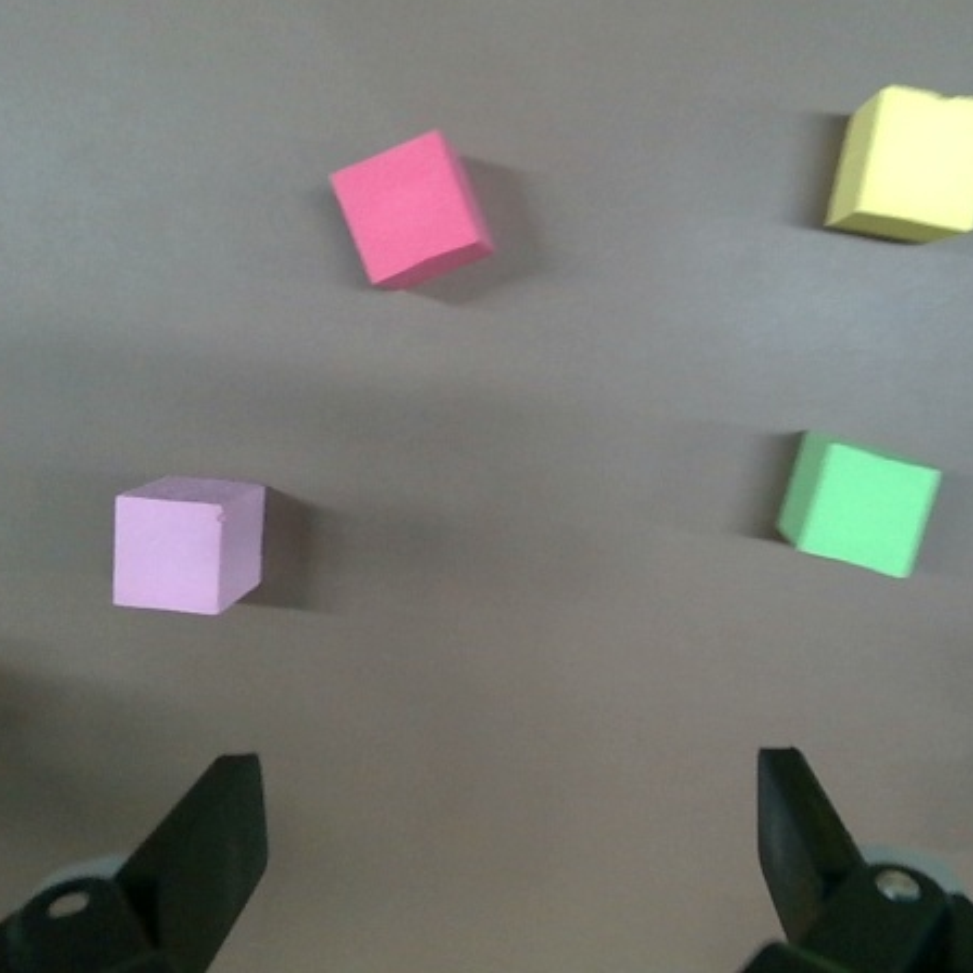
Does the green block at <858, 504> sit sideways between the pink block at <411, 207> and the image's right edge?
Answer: yes
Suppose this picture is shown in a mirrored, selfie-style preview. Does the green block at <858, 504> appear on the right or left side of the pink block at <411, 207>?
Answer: left
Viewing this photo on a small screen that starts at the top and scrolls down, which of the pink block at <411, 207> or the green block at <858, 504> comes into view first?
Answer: the pink block
